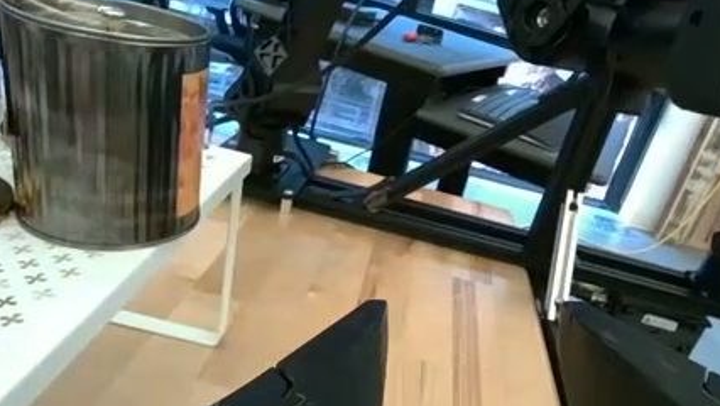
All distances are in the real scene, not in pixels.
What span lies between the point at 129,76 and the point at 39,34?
0.105 ft

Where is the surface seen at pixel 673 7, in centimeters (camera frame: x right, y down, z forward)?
(17.7, -11.0, 29.4)

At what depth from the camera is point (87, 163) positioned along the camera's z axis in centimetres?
23.1

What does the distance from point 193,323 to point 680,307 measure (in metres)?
0.576

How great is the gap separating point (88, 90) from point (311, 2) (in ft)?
1.268

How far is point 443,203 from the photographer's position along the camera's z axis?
2.568 ft

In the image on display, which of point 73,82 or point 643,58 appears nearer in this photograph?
point 73,82

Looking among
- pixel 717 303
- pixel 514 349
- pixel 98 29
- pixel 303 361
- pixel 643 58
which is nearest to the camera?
pixel 303 361

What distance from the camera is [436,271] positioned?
61.5 centimetres

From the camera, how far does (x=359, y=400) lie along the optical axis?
7.8 centimetres

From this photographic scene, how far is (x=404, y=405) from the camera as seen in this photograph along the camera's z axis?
41.3 cm

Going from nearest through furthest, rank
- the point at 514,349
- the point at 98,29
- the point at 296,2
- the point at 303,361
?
1. the point at 303,361
2. the point at 98,29
3. the point at 514,349
4. the point at 296,2

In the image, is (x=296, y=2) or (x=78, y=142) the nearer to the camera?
(x=78, y=142)

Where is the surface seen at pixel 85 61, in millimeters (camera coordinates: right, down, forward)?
(-101, -52, 217)

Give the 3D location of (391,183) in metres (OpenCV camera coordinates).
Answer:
(0.039, -0.023, 0.656)

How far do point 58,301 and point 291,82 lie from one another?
1.464 ft

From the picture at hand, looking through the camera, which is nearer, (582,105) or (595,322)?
(595,322)

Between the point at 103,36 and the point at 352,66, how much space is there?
0.851 m

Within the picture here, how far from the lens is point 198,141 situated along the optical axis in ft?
0.853

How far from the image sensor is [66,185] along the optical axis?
23.4 cm

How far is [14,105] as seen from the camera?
0.232 m

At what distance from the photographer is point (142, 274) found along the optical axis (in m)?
0.245

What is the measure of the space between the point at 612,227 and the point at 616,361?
3570 millimetres
